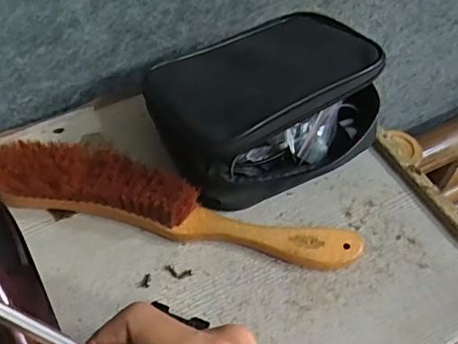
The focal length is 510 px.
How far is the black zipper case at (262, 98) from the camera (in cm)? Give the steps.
Opposite edges: (161, 141), (384, 53)
Actual span: about 18.2 cm
Apparent span = sqrt((384 - 161)^2 + (141 - 53)^2) = 240 px
Distance = focal length * actual span / apparent span = 510 * 18.2 / 240 = 38.7 cm
